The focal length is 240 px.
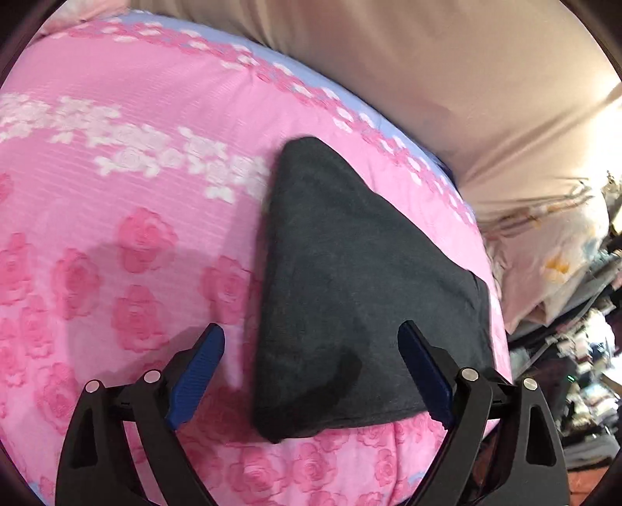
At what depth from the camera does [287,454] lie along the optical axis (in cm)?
10.1

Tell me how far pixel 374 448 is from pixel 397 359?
72 millimetres

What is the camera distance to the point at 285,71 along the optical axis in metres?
0.31

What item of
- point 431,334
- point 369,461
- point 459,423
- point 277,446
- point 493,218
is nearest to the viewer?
point 459,423

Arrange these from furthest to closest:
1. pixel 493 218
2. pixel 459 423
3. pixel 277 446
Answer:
pixel 493 218 → pixel 277 446 → pixel 459 423

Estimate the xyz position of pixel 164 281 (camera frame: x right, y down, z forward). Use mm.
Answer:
(-75, 10, 107)

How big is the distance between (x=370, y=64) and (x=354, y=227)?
1.303 feet

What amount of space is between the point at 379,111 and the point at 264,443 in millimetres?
606

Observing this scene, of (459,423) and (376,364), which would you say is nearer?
(459,423)

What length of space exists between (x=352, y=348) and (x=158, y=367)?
0.362ft

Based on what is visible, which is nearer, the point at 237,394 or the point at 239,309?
the point at 237,394

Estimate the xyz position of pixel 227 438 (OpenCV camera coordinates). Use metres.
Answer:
(-0.041, 0.087, 0.090)

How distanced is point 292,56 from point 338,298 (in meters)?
0.50

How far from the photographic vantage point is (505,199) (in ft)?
1.91

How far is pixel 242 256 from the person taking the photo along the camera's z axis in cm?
14.2

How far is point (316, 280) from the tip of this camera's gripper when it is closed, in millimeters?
29

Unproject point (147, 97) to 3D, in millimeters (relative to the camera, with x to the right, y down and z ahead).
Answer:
(-145, -145, 138)

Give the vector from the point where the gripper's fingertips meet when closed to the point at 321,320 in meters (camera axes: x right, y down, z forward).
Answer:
(0.006, 0.000, 0.008)

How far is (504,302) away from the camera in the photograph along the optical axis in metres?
0.61

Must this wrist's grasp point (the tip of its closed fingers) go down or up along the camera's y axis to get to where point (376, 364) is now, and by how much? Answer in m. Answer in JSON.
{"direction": "down", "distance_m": 0.032}

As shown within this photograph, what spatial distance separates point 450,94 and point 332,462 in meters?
0.60

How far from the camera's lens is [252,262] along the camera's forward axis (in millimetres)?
144

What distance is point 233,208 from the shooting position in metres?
0.15

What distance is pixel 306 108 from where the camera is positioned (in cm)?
28.6

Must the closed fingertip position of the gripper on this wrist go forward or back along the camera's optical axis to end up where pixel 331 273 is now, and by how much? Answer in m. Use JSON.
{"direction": "forward", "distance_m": 0.026}

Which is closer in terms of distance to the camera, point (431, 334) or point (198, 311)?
point (198, 311)

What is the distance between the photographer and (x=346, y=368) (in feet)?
0.43
